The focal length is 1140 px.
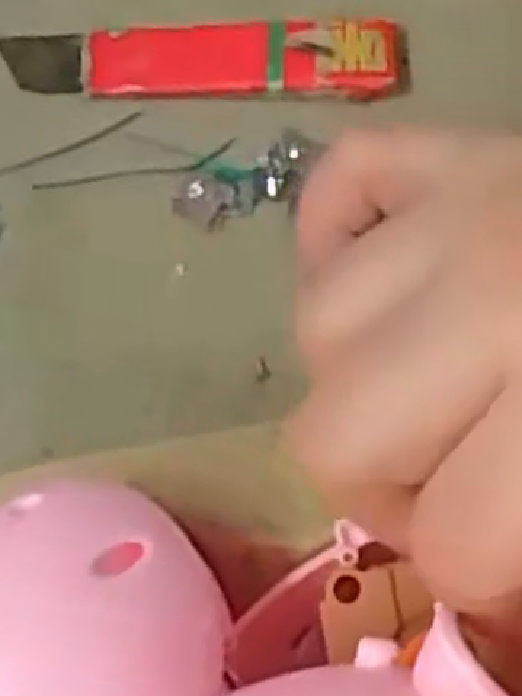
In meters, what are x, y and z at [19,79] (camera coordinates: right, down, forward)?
(-0.065, -0.073, 0.315)

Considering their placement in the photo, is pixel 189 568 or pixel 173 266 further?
pixel 173 266

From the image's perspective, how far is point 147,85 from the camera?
1.010 ft

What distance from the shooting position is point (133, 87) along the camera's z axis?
1.010ft

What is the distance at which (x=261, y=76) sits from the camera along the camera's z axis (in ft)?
0.993

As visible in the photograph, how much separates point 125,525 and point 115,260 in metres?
0.118

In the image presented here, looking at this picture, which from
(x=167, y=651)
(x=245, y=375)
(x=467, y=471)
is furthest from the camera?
(x=245, y=375)

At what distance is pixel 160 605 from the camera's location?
0.181 meters

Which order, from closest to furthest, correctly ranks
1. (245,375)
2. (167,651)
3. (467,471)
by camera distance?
(467,471)
(167,651)
(245,375)

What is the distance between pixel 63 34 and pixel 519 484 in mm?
214

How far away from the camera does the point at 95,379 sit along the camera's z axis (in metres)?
0.288

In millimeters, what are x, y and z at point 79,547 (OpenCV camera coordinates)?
(-28, 31, 184)

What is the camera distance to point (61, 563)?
18.2cm

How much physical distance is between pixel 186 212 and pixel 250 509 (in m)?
0.101

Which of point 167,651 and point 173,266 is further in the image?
point 173,266

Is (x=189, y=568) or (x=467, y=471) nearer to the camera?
(x=467, y=471)

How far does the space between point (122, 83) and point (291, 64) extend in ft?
0.149

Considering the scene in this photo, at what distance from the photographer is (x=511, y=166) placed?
0.560 feet

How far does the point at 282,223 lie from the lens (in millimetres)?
289

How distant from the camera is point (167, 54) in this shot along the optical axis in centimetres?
30.9

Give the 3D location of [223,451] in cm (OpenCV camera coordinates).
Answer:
(-0.7, 2.0, 22.4)

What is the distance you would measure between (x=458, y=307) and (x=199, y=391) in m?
0.129

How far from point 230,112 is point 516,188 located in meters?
0.151
